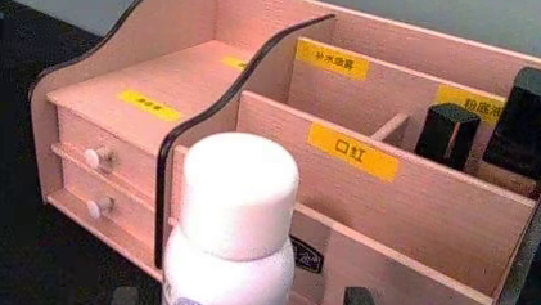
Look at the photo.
Which of the white cap and the tiered storage box is the camera farther from? Answer: the tiered storage box
Planning a pinch grasp on the white cap: how wide is it? Answer: 1.3 in
